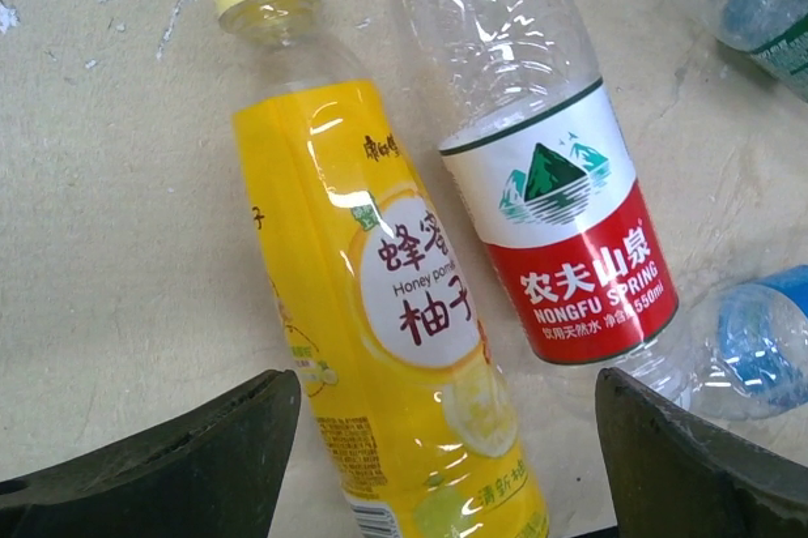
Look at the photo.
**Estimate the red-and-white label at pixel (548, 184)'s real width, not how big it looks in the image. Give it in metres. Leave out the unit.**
0.057

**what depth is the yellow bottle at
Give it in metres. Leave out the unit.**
0.169

